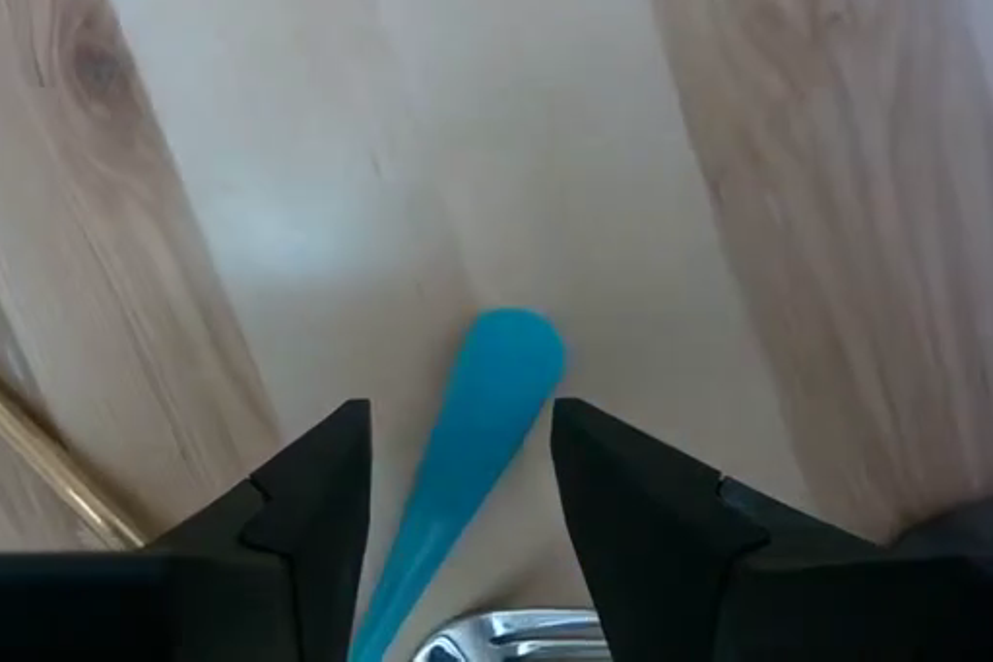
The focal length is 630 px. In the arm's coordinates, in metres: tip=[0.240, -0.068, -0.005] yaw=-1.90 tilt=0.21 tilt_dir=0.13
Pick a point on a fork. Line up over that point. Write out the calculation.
Fork: pixel (481, 430)
Going straight down, the gripper lands at: (463, 424)
Offset right in the image ≈ 0.003 m
Offset up in the image ≈ -0.001 m
Image right, in the arm's axes = (cos(yaw), sin(yaw)) = (cos(-1.90), sin(-1.90)) = (-0.323, -0.946)
Image up, in the arm's axes = (-sin(yaw), cos(yaw)) = (0.946, -0.323)
Move = offset right × image right + offset up × image up = 0.003 × (-0.323, -0.946) + (-0.001) × (0.946, -0.323) = (-0.002, -0.003) m
Target = tip + move = (0.240, -0.068) + (-0.002, -0.003) = (0.238, -0.071) m
Distance to move = √((-0.002)² + (-0.003)²) = 0.004 m
Lined up before the move (within 0.02 m)? 0.004 < 0.02, so yes
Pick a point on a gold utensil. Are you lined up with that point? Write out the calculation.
Gold utensil: pixel (22, 430)
Going straight down, the gripper lands at: (463, 424)
Offset right in the image ≈ -0.085 m
Offset up in the image ≈ -0.004 m
Image right, in the arm's axes = (cos(yaw), sin(yaw)) = (cos(-1.90), sin(-1.90)) = (-0.323, -0.946)
Image up, in the arm's axes = (-sin(yaw), cos(yaw)) = (0.946, -0.323)
Move = offset right × image right + offset up × image up = -0.085 × (-0.323, -0.946) + (-0.004) × (0.946, -0.323) = (0.024, 0.082) m
Target = tip + move = (0.240, -0.068) + (0.024, 0.082) = (0.264, 0.014) m
Distance to move = √(0.024² + 0.082²) = 0.085 m
Lined up (within 0.02 m)? 0.085 ≥ 0.02, so no
